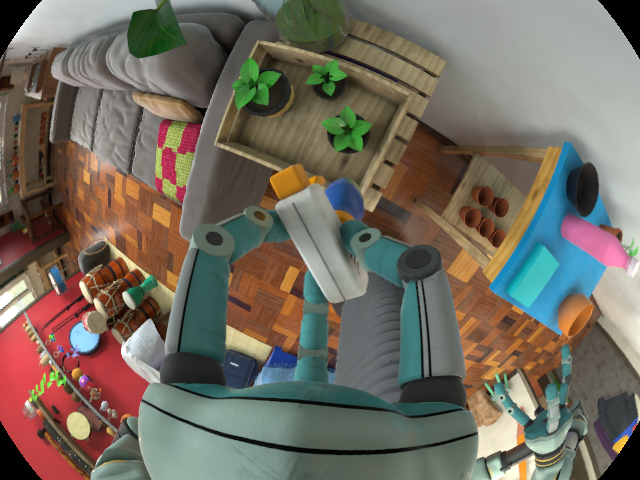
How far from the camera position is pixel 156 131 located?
0.752 m

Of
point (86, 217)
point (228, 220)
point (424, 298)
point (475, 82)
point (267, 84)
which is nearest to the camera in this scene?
point (424, 298)

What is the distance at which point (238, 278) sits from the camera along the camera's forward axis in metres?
1.540

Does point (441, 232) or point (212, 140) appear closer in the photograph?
point (212, 140)

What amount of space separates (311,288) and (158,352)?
2.100 m

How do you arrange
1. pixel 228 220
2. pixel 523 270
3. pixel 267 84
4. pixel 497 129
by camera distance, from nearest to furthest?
1. pixel 228 220
2. pixel 267 84
3. pixel 523 270
4. pixel 497 129

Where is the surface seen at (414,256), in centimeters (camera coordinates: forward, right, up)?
(7.9, 3.6, -0.6)

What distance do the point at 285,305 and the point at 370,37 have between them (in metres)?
1.584

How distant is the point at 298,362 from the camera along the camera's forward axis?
0.375 feet

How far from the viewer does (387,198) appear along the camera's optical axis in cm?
117.8

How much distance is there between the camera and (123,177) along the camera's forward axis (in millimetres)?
1376

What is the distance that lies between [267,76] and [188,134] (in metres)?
0.564

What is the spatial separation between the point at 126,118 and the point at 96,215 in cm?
182.1

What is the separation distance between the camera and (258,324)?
1696 mm

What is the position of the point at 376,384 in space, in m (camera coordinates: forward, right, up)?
(0.464, 0.142, -0.364)

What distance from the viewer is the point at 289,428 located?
0.020m

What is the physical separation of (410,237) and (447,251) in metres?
0.279

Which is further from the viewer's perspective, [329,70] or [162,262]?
[162,262]

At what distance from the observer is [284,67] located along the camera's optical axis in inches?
14.26

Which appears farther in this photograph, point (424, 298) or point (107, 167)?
point (107, 167)

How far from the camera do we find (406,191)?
3.761 ft

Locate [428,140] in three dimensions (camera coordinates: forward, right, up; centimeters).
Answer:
(101.9, 58.8, 54.0)

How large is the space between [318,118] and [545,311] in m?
0.773
